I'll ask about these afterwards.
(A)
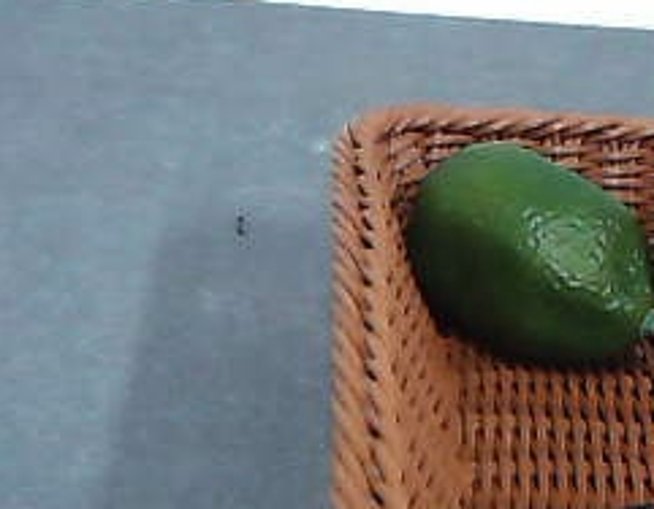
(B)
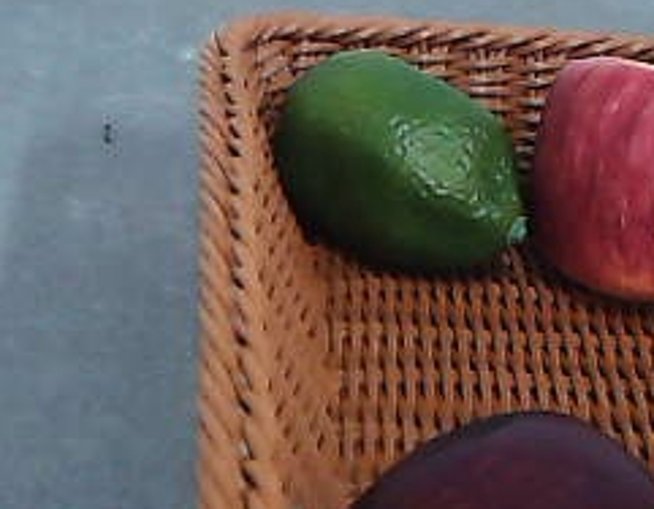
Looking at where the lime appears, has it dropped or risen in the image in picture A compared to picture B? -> dropped
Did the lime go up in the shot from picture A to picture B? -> yes
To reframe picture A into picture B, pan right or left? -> right
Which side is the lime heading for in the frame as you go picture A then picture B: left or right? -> left
